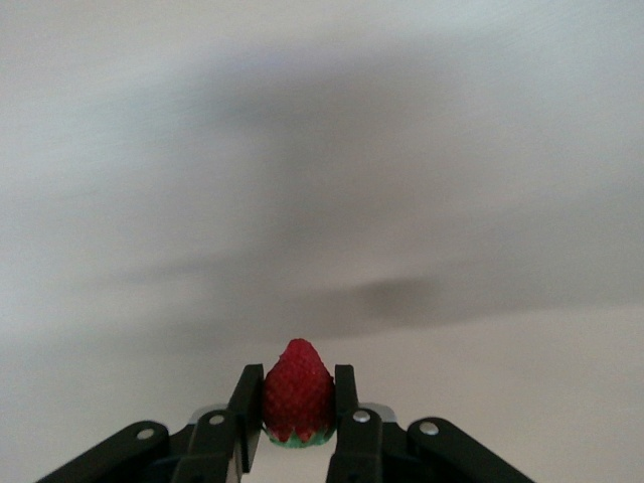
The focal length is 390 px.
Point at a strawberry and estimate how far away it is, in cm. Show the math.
Pixel: (298, 396)
Edge pixels: (298, 339), (298, 447)
Size in the image = 447 − 339 = 108 px
Physical size ≈ 3.8 cm
Distance = focal length × physical size ÷ size in the image = 390 × 3.8 ÷ 108 = 13.7 cm
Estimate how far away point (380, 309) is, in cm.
20.9
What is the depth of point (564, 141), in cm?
15.7
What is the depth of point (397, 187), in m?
0.18
